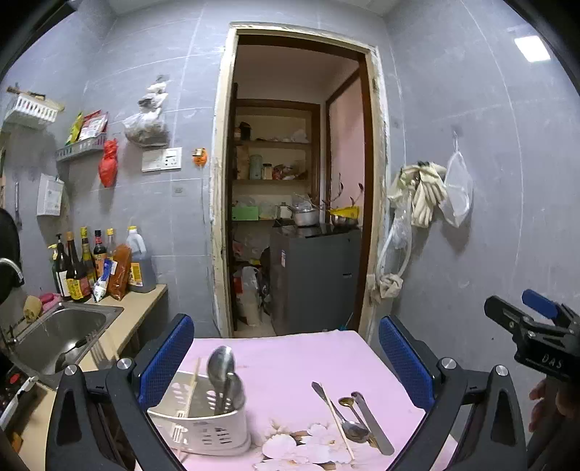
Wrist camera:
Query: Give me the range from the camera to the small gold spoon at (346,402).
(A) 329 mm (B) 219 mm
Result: A
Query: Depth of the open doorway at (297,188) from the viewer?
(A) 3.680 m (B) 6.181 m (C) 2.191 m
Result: C
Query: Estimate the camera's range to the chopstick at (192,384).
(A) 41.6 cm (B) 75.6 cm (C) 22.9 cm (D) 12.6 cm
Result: C
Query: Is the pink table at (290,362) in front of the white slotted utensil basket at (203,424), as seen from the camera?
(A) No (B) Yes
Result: A
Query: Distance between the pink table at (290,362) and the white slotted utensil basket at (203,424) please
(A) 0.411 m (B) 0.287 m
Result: B
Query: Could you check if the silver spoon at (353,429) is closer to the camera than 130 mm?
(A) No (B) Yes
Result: A
